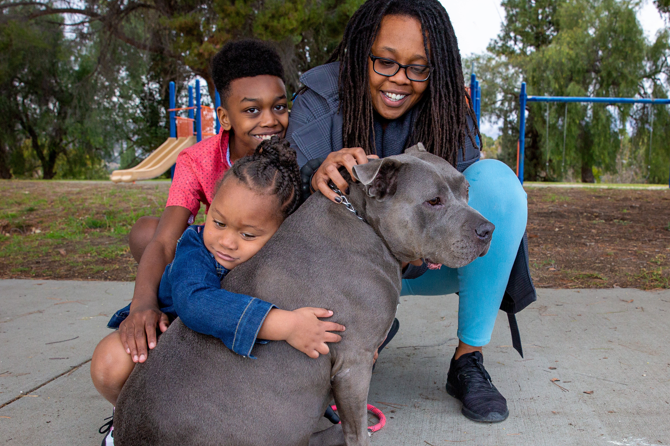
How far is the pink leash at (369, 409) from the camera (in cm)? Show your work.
Edge pixels: (333, 404), (378, 431)
Actual size ≈ 24.3 cm
Size in pixels = √((378 - 333)² + (431 - 404)²) = 52 px
Focal length ≈ 590 px
Depth = focal length × actual size / size in pixels = 590 × 24.3 / 52 = 275.7 cm
